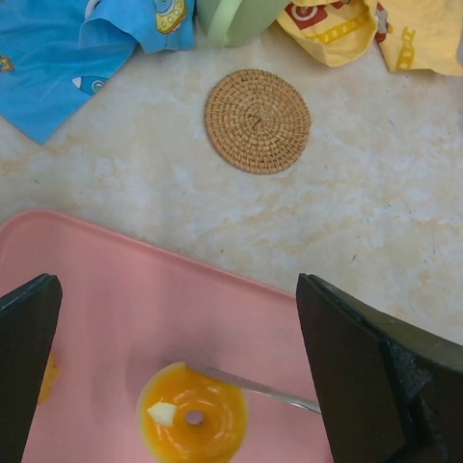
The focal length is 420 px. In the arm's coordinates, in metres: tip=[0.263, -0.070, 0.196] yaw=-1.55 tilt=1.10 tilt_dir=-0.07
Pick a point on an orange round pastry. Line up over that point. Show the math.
Orange round pastry: pixel (191, 409)
Where the gripper would land: (134, 308)
Offset right in the picture ~ 0.031 m
Offset up in the picture ~ -0.063 m
Picture right, in the arm's axes = (cos(yaw), sin(yaw)) = (cos(-1.55), sin(-1.55)) = (0.021, -1.000)
Picture up, in the arm's axes = (-sin(yaw), cos(yaw)) = (1.000, 0.021)
Move = offset right * picture right + offset up * picture up = 0.031 * (0.021, -1.000) + (-0.063) * (1.000, 0.021) = (-0.062, -0.032) m
Target = tip + move = (0.263, -0.070) + (-0.062, -0.032) = (0.201, -0.102) m
Length of the move = sqrt((-0.062)**2 + (-0.032)**2) = 0.070 m
Already lined up (within 0.02 m)? 0.070 >= 0.02, so no
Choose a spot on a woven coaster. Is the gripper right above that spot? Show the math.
Woven coaster: pixel (256, 111)
Where the gripper would land: (134, 308)
Offset right in the picture ~ 0.103 m
Offset up in the picture ~ 0.174 m
Picture right, in the arm's axes = (cos(yaw), sin(yaw)) = (cos(-1.55), sin(-1.55)) = (0.021, -1.000)
Picture up, in the arm's axes = (-sin(yaw), cos(yaw)) = (1.000, 0.021)
Move = offset right * picture right + offset up * picture up = 0.103 * (0.021, -1.000) + 0.174 * (1.000, 0.021) = (0.176, -0.099) m
Target = tip + move = (0.263, -0.070) + (0.176, -0.099) = (0.439, -0.169) m
Length of the move = sqrt(0.176**2 + (-0.099)**2) = 0.202 m
Lined up (within 0.02 m)? 0.202 >= 0.02, so no
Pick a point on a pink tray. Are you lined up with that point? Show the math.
Pink tray: pixel (159, 311)
Where the gripper would land: (134, 308)
Offset right in the picture ~ 0.020 m
Offset up in the picture ~ -0.001 m
Picture right, in the arm's axes = (cos(yaw), sin(yaw)) = (cos(-1.55), sin(-1.55)) = (0.021, -1.000)
Picture up, in the arm's axes = (-sin(yaw), cos(yaw)) = (1.000, 0.021)
Move = offset right * picture right + offset up * picture up = 0.020 * (0.021, -1.000) + (-0.001) * (1.000, 0.021) = (-0.001, -0.020) m
Target = tip + move = (0.263, -0.070) + (-0.001, -0.020) = (0.262, -0.090) m
Length of the move = sqrt((-0.001)**2 + (-0.020)**2) = 0.02002 m
Lined up (within 0.02 m)? 0.02002 >= 0.02, so no
